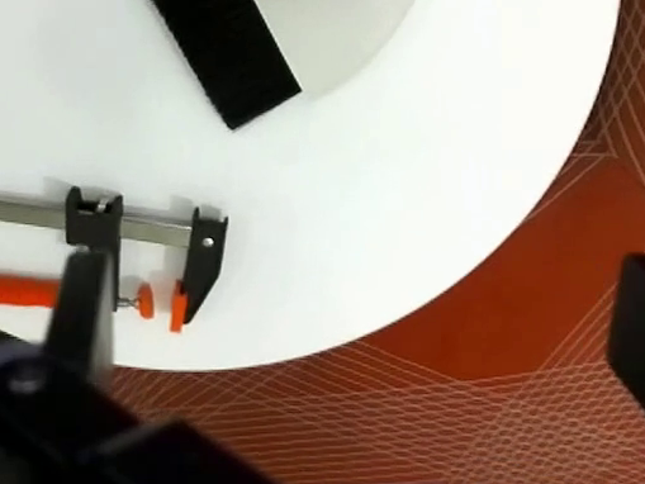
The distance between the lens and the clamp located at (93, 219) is 0.68 m.
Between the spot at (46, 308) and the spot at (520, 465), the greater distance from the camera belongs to the spot at (520, 465).
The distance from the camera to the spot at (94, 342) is 0.13 m.
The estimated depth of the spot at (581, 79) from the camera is 0.69 m.
